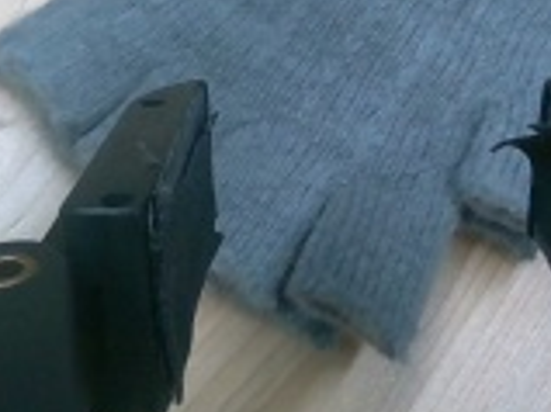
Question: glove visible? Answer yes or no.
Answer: Yes.

